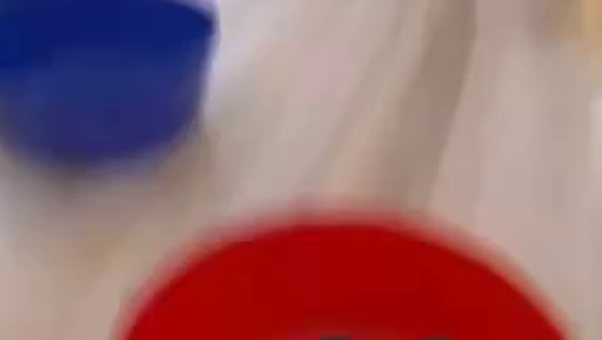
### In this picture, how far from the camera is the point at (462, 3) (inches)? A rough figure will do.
About 19 in.

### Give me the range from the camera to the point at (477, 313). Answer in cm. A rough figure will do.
I'd estimate 20 cm.

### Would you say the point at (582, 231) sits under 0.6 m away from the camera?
yep

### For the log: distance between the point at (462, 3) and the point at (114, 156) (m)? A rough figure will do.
roughly 0.29 m

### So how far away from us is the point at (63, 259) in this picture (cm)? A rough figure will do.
26 cm.

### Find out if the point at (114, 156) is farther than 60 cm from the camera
nope

